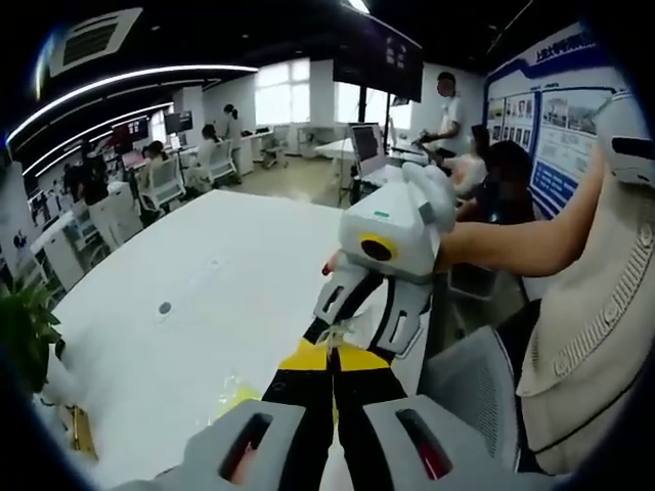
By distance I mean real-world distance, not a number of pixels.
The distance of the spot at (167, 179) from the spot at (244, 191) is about 140 cm.
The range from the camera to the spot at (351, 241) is 15 cm.
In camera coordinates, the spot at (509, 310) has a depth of 127 cm.
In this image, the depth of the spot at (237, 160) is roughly 340 cm.
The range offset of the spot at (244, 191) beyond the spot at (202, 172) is 71 cm.
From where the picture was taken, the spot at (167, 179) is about 200 cm away.
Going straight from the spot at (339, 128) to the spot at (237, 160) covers 238 cm.
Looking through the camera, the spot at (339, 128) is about 441 cm away.
